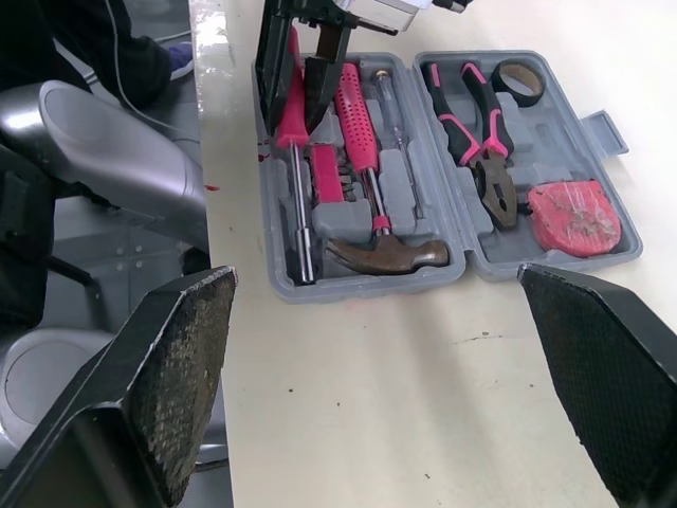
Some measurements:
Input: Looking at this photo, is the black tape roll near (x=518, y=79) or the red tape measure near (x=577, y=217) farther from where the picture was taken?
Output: the black tape roll
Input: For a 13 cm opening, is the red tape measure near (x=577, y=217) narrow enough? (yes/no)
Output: yes
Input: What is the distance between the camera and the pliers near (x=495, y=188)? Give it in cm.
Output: 27.9 cm
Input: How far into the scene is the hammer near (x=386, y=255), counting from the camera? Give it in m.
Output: 0.250 m
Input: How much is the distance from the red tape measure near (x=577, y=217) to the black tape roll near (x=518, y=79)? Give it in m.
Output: 0.128 m
